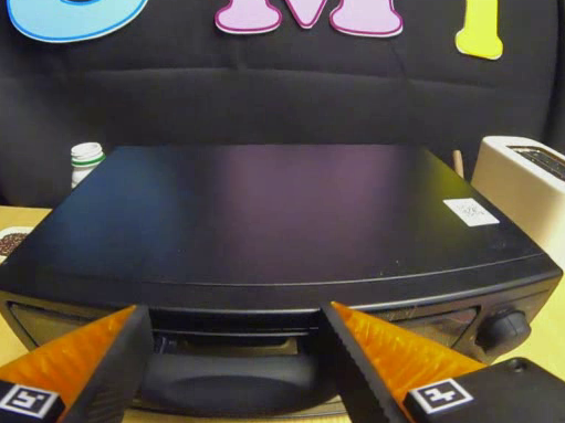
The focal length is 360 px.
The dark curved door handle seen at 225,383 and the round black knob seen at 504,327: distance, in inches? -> They're about 6.2 in apart.
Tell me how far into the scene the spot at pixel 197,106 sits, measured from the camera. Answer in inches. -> Roughly 23.9 in.
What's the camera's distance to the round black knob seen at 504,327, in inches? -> 6.8 in or so.
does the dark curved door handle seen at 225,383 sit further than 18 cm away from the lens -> no
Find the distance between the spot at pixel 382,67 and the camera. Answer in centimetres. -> About 64.3 cm.
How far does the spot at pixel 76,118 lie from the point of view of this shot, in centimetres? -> The depth is 56.0 cm.
